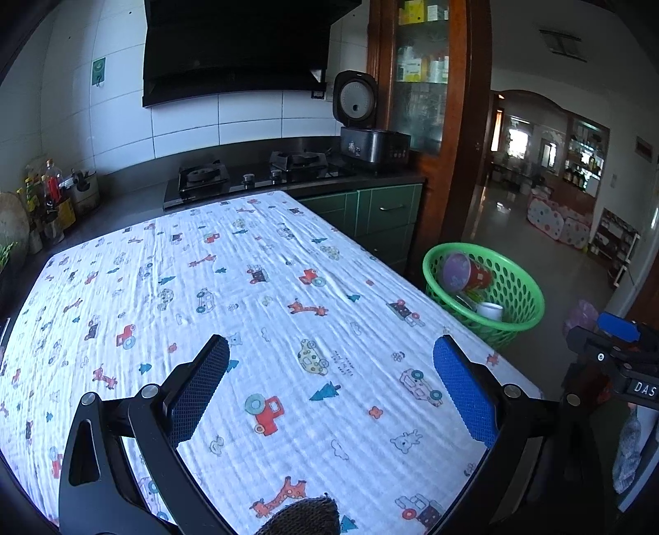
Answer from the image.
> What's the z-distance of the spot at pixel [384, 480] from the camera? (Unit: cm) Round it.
15 centimetres or so.
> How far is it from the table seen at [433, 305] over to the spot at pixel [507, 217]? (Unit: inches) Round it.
Looks like 147 inches.
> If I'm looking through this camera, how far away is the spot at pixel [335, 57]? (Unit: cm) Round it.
Its depth is about 105 centimetres.
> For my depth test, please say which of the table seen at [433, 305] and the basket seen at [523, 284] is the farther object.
My answer is the basket.
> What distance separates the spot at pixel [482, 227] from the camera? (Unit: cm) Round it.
Looks like 262 centimetres.
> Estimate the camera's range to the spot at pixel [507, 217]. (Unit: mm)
The camera is 3059 millimetres from the spot at pixel [507, 217].
